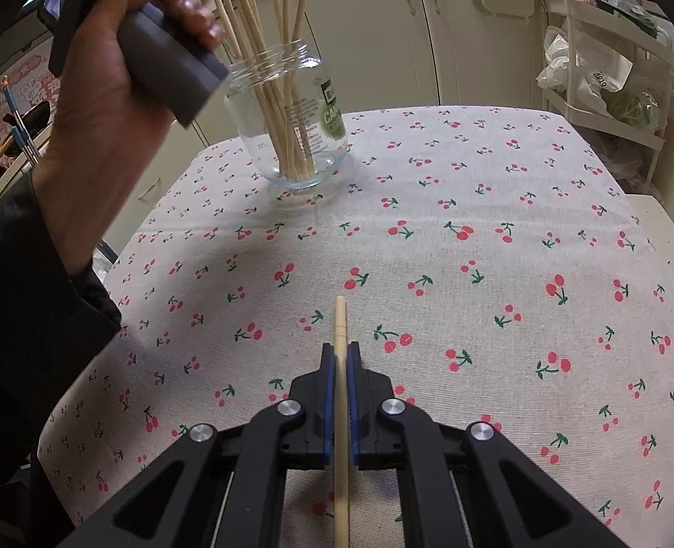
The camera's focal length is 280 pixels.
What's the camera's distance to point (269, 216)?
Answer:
about 0.219 m
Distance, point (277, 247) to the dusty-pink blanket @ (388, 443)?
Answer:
I don't see the dusty-pink blanket anywhere in the frame.
